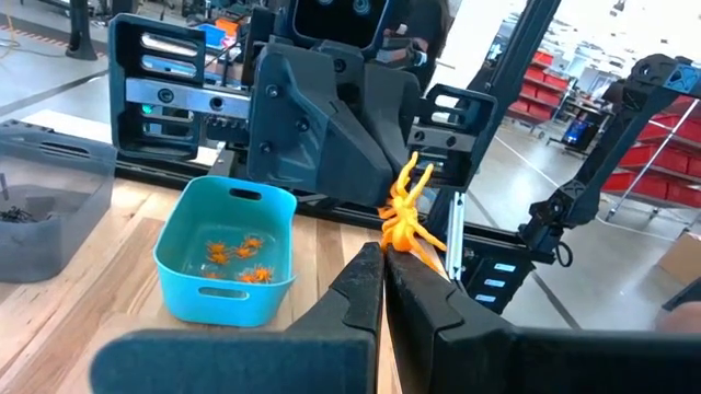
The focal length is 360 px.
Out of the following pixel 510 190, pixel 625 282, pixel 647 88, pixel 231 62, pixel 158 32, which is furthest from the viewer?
pixel 510 190

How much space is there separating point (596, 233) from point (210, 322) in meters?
3.984

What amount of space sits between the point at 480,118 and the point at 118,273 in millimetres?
422

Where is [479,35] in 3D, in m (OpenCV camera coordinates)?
(1.257, -1.638, 3.507)

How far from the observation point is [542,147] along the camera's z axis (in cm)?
537.7

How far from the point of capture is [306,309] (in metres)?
0.446

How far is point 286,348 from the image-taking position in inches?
1.37

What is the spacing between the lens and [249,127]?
163 mm

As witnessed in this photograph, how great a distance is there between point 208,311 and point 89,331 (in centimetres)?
10.9

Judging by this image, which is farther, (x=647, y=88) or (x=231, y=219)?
(x=647, y=88)

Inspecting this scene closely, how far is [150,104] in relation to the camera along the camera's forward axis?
0.149 metres

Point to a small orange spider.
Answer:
(408, 213)

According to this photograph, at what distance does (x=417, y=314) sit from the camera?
0.069 metres

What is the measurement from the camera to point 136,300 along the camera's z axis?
38.3 cm

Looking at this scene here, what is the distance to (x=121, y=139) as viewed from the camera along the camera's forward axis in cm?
15.1

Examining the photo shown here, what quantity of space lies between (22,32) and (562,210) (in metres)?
5.013

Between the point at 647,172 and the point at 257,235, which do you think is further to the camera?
the point at 647,172

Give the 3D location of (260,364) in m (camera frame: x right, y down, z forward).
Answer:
(-0.009, 0.017, 0.035)
